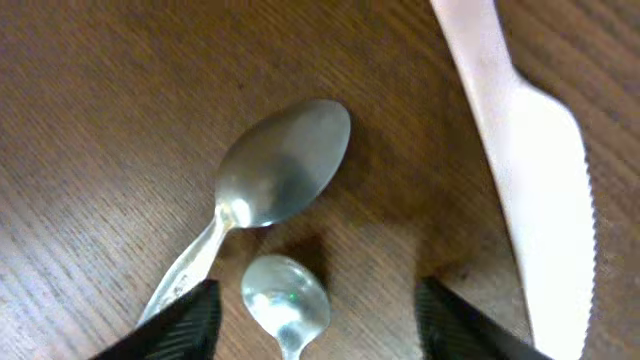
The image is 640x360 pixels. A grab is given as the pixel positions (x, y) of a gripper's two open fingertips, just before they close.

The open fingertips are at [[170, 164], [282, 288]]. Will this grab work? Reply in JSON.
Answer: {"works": true}

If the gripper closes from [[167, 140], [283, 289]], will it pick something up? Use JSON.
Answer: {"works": true}

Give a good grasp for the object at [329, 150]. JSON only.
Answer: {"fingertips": [[188, 113], [320, 268]]}

